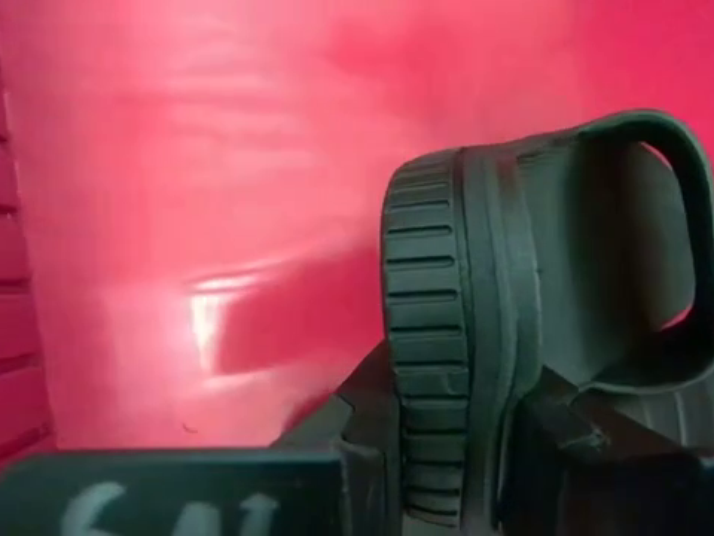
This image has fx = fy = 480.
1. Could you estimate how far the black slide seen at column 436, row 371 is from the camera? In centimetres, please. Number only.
7.4
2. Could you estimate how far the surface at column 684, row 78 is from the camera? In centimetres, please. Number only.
24.6
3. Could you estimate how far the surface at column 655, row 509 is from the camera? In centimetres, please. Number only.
4.1
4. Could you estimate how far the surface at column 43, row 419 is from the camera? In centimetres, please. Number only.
22.0
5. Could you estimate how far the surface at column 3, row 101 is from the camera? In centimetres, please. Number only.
22.7
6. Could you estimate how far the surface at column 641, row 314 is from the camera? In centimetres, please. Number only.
17.4
